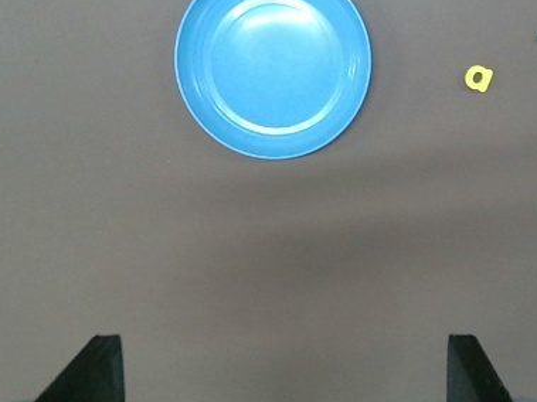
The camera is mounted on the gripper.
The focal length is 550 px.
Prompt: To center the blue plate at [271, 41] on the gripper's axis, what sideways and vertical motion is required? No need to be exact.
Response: Shift 4 centimetres left and 13 centimetres up.

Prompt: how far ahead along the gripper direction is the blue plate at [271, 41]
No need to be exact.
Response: Something like 41 centimetres.

